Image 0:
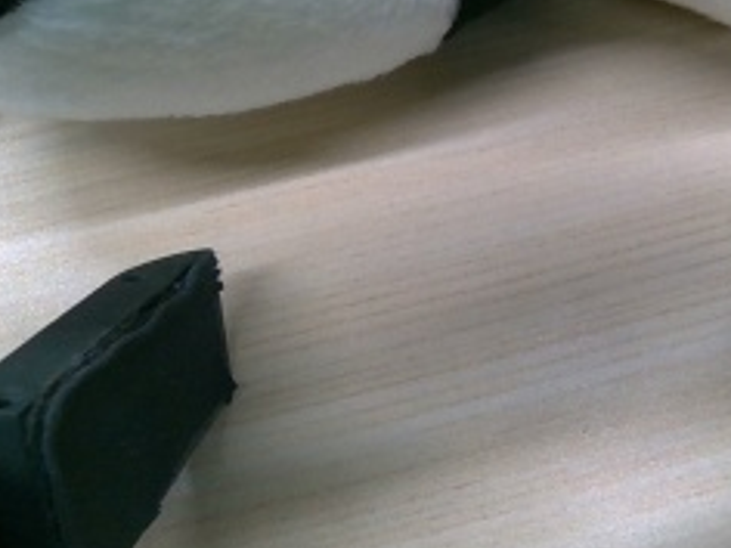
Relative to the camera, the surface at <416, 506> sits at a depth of 99 mm.
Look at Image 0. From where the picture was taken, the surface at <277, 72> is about 86 mm away.
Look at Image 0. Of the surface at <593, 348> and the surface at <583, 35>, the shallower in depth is the surface at <593, 348>.
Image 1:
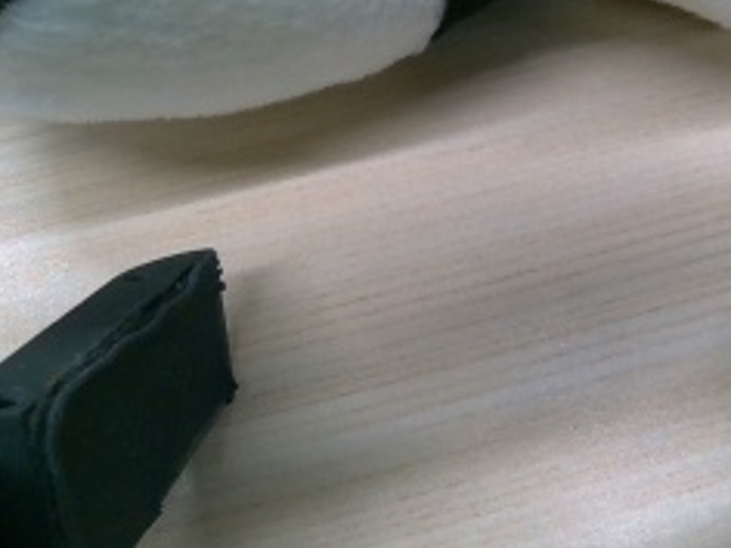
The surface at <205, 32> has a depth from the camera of 76 mm.
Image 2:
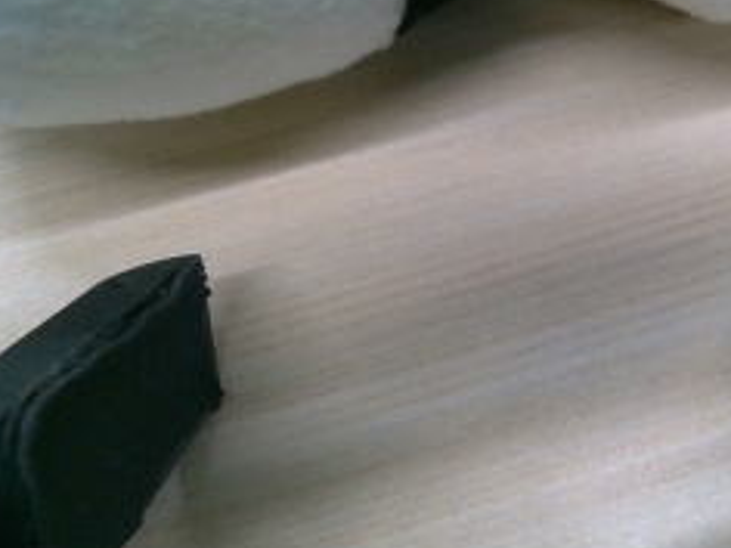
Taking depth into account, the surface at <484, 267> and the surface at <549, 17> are 55 mm apart.
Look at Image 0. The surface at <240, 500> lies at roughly 103 mm from the camera.
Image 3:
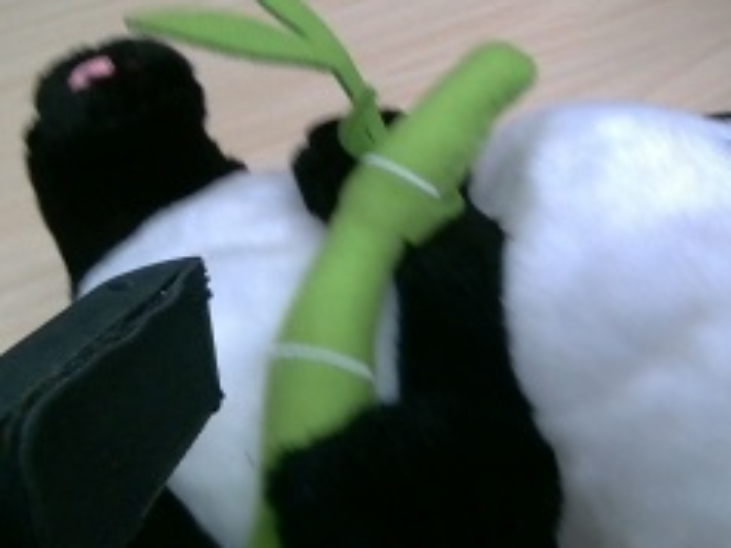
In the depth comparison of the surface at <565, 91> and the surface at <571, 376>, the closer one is the surface at <571, 376>.
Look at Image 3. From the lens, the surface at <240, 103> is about 333 mm away.
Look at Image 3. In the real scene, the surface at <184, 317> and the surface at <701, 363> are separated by 93 mm, point to point.
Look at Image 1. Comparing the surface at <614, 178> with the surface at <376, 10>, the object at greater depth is the surface at <614, 178>.
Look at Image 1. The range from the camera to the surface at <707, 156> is 111 mm.
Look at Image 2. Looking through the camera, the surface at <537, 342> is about 103 mm away.
